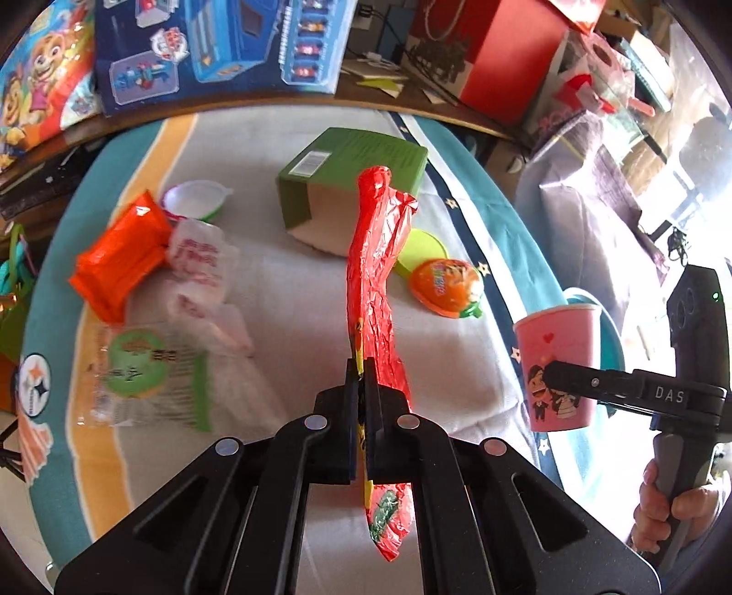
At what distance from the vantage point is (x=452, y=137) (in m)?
0.410

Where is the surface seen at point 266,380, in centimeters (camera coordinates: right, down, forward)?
(-5.9, 5.3, 16.9)

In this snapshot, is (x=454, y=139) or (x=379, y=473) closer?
(x=379, y=473)

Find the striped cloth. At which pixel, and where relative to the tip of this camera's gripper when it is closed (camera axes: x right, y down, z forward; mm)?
(284, 293), offset (-53, -37, 71)

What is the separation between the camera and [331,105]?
370mm

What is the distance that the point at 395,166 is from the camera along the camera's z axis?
19.5 centimetres

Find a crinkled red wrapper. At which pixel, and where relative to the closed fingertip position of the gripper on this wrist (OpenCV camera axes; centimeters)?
(373,256), offset (0.7, -5.2, -0.9)

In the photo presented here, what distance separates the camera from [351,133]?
0.219 metres

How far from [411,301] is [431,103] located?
443 millimetres

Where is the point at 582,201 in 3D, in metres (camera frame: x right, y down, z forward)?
(0.497, -0.212, 0.447)

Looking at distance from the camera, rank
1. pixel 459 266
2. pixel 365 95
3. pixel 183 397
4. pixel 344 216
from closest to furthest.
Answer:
pixel 183 397 < pixel 344 216 < pixel 459 266 < pixel 365 95

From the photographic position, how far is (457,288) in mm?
207

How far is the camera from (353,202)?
0.178 meters

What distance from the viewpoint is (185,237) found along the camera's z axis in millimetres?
164

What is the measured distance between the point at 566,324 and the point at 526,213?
483mm

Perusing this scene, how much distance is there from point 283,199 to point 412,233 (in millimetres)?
118

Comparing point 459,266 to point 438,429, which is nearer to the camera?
point 438,429

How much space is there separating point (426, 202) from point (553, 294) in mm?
183

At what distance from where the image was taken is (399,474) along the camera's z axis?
2.53 inches
